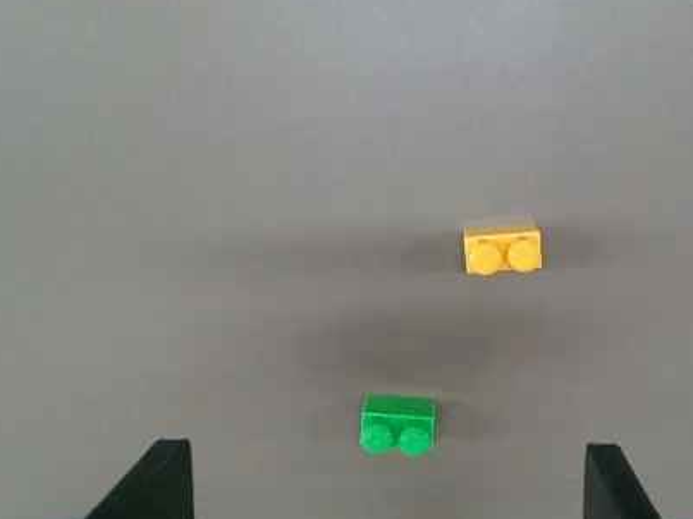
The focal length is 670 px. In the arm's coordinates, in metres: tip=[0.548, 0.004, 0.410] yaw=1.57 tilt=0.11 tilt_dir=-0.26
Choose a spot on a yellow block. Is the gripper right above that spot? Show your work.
Yellow block: pixel (494, 250)
Spot straight below the gripper: (434, 187)
Gap right in the image ~ 0.049 m
Gap up in the image ~ -0.045 m
Image right, in the arm's axes = (cos(yaw), sin(yaw)) = (cos(1.57), sin(1.57)) = (0.001, 1.000)
Image up, in the arm's axes = (-sin(yaw), cos(yaw)) = (-1.000, 0.001)
Move = gap right * image right + gap up * image up = 0.049 * (0.001, 1.000) + (-0.045) * (-1.000, 0.001) = (0.045, 0.049) m
Target = tip + move = (0.548, 0.004) + (0.045, 0.049) = (0.593, 0.053) m
Length of the move = sqrt(0.045**2 + 0.049**2) = 0.067 m
Lined up (within 0.02 m)? 0.067 >= 0.02, so no
